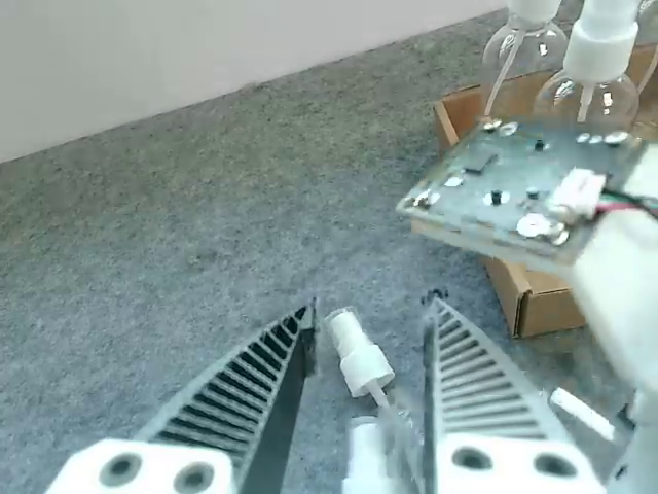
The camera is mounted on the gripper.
**Which lies at the greater depth: pixel [102, 103] or pixel [335, 157]?
1) pixel [335, 157]
2) pixel [102, 103]**
2

**What distance separates pixel [221, 175] from the camera?
1) 0.53 m
2) 0.36 m**
2

**So how far away from us is pixel [526, 64] in this picture?
1) 0.51 m
2) 0.34 m
3) 0.22 m
4) 0.15 m**
3

**what is distance of pixel [311, 131] to the camera
1) 0.68 m
2) 0.37 m
3) 1.23 m
4) 0.21 m**
2

**So which is further, pixel [404, 387] or pixel [121, 104]?
1) pixel [121, 104]
2) pixel [404, 387]**
1

